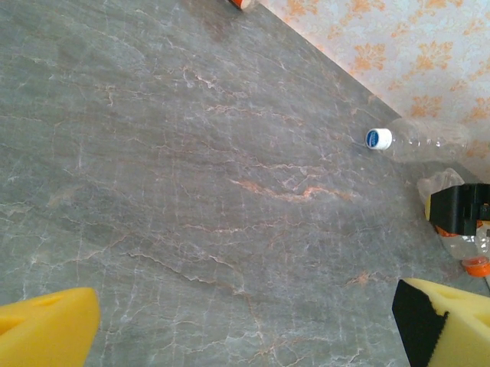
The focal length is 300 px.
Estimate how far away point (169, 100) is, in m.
0.295
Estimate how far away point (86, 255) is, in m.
0.207
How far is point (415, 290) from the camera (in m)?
0.080
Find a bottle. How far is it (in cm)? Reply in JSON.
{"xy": [409, 139], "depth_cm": 42.5}
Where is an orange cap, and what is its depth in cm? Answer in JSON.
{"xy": [477, 267], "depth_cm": 43.0}
